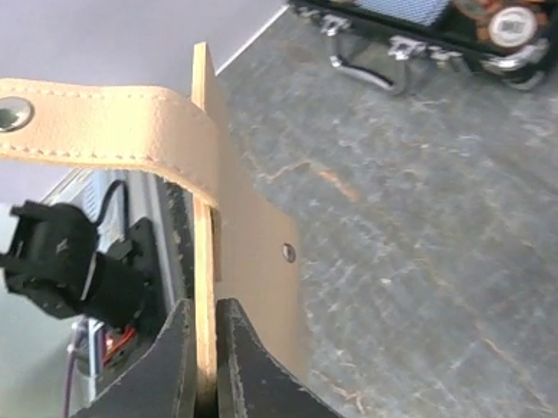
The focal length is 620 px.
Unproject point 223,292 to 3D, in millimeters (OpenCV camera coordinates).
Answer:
(-13, 19, 141)

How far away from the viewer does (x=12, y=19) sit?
2.239ft

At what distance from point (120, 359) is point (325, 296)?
232 millimetres

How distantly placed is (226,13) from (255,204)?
61.5 cm

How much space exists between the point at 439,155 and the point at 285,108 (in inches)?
7.55

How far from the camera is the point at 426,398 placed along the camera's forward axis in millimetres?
379

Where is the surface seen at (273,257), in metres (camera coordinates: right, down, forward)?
(-0.002, 0.014, 0.178)

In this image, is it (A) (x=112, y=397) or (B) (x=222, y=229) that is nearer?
(A) (x=112, y=397)

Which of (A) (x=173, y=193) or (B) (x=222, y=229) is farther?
(A) (x=173, y=193)

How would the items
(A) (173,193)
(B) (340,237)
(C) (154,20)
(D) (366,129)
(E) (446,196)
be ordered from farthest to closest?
1. (C) (154,20)
2. (A) (173,193)
3. (D) (366,129)
4. (B) (340,237)
5. (E) (446,196)

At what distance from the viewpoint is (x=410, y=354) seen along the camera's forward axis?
1.311 ft

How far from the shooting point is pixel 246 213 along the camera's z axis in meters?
0.17

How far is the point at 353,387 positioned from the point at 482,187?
0.16 metres

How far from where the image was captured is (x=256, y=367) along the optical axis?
0.320 feet

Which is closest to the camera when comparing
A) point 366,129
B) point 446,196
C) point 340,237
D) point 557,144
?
point 557,144

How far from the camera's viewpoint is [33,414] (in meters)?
0.65

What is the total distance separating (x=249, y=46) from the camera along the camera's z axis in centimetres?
70.2

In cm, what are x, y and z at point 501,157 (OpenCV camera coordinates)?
(14.4, -3.3, 42.6)

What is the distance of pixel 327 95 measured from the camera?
1.886ft

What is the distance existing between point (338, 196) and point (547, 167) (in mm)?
158

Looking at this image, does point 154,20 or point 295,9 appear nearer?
point 295,9

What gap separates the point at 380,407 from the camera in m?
0.40

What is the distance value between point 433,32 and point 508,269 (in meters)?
0.18
